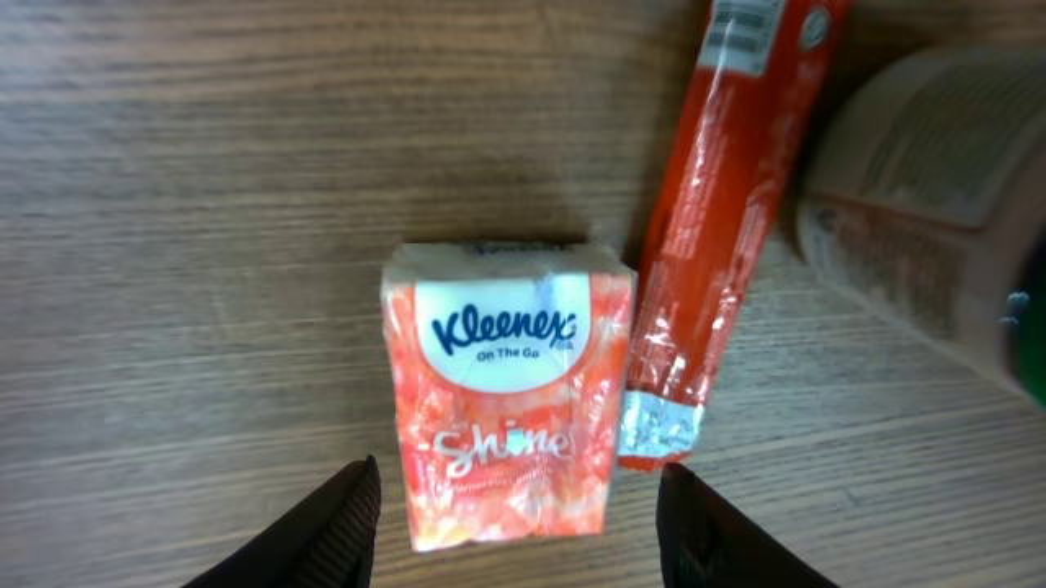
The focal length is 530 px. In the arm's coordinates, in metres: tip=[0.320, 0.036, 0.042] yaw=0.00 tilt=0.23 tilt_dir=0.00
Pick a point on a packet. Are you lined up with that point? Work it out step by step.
Packet: at (507, 311)
Spot straight below the gripper: (496, 418)
Error right in the picture ≈ 0.003 m
Error up in the picture ≈ 0.025 m
Picture right, in the arm's axes = (cos(yaw), sin(yaw)) = (cos(0.00), sin(0.00)) = (1.000, 0.000)
Picture up, in the arm's axes = (-sin(yaw), cos(yaw)) = (0.000, 1.000)
Move = error right × picture right + error up × picture up = 0.003 × (1.000, 0.000) + 0.025 × (0.000, 1.000) = (0.003, 0.025) m
Target = tip + move = (0.320, 0.036) + (0.003, 0.025) = (0.323, 0.061) m
Length of the move = √(0.003² + 0.025²) = 0.025 m
Lined up (within 0.02 m)? 0.025 ≥ 0.02, so no
